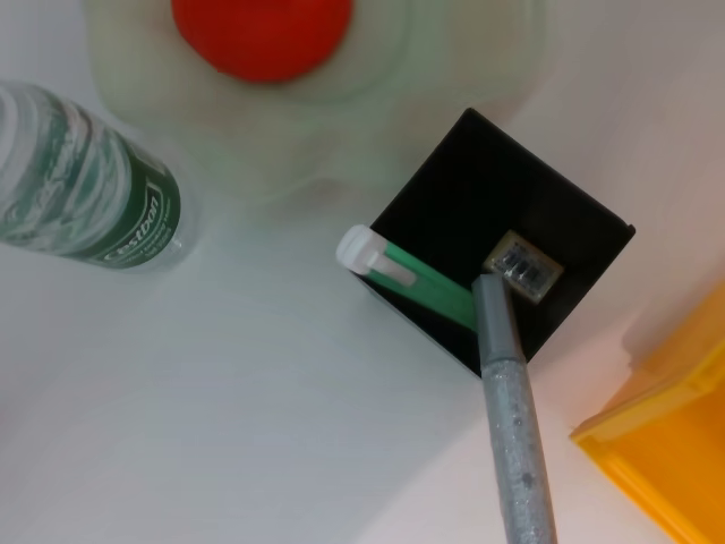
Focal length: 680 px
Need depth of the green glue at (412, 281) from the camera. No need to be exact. 10 inches
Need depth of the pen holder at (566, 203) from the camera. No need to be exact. 10 inches
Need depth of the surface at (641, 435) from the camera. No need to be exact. 13 inches
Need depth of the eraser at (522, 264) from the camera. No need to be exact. 13 inches
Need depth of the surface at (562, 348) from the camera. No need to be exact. 13 inches
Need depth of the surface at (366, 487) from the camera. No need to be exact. 13 inches
